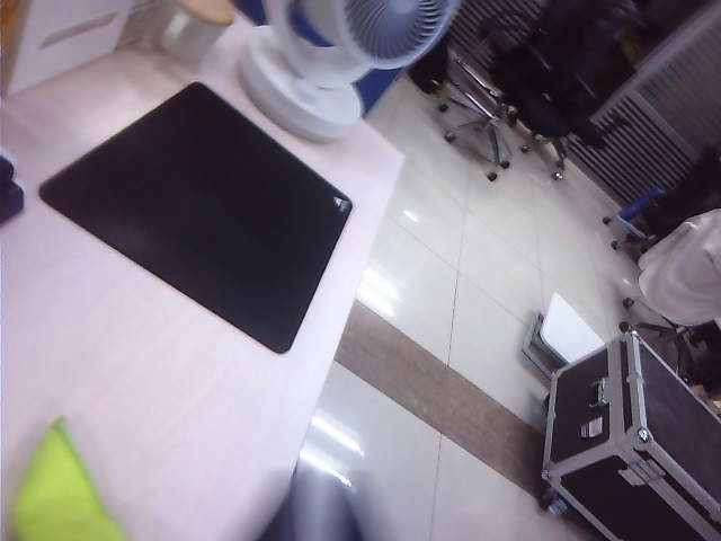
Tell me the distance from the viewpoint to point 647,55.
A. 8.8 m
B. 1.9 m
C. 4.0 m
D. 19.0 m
C. 4.0 m

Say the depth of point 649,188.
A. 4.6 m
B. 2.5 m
A. 4.6 m

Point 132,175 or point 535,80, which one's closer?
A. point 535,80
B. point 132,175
B. point 132,175

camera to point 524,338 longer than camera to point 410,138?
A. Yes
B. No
B. No

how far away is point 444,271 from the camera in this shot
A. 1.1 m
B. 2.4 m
B. 2.4 m

